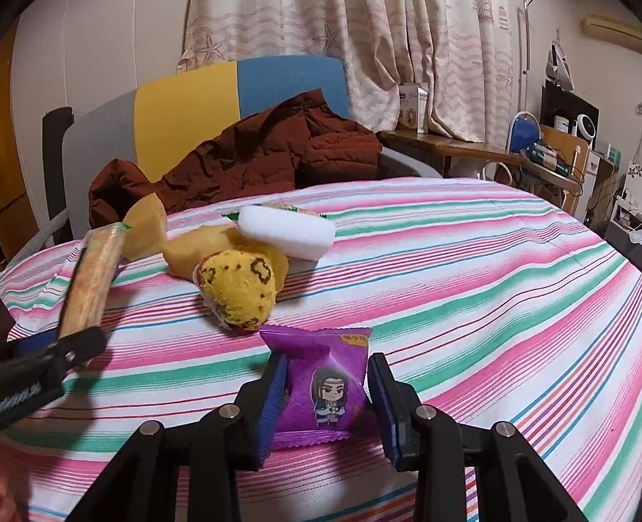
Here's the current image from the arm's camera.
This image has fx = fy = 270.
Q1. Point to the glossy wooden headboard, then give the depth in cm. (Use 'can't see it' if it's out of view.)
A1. can't see it

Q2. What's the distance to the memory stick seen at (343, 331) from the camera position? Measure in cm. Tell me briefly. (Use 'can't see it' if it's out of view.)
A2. can't see it

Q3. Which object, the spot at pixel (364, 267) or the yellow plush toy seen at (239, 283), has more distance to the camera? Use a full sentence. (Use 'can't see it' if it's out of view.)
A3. Between the spot at pixel (364, 267) and the yellow plush toy seen at (239, 283), the one lying at greater depth is the spot at pixel (364, 267).

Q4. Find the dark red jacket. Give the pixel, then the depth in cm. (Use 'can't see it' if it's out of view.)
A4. (248, 155), 79.9 centimeters

